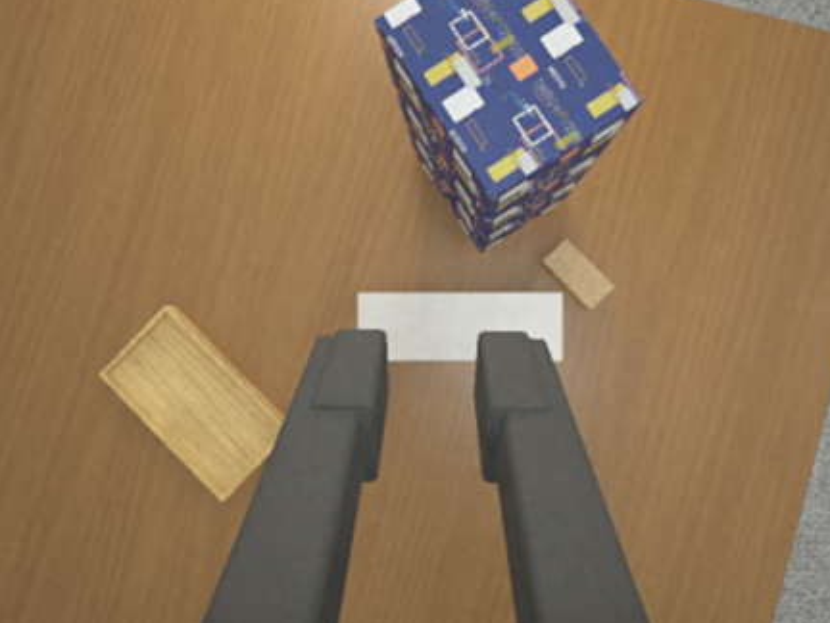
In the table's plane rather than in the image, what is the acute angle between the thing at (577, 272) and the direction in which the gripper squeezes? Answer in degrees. Around 45°.
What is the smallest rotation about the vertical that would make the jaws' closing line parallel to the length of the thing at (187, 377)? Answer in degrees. Around 43°.
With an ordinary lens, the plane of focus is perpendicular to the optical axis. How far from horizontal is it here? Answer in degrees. Around 6°.
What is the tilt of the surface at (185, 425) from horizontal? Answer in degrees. Around 0°.
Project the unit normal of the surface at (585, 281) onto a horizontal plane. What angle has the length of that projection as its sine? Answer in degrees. Around 0°.
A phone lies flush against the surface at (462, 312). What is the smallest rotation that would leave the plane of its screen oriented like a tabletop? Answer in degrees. Around 0°.
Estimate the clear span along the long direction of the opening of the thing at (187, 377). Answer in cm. Around 17.3 centimetres.
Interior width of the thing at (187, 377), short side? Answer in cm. Around 9.0 centimetres.
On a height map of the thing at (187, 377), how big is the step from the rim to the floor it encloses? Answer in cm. Around 1.1 centimetres.
